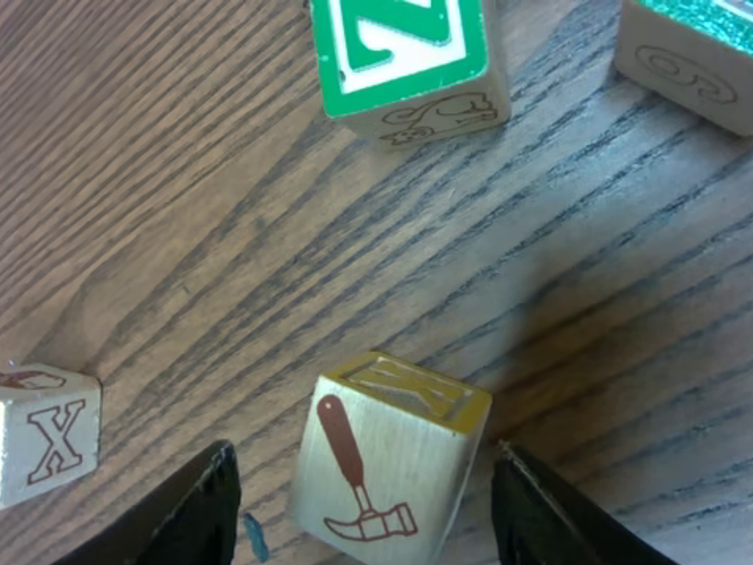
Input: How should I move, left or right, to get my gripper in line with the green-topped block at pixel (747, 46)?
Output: right
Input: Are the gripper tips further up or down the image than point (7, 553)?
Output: up
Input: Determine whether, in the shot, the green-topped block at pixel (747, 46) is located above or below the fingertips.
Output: above
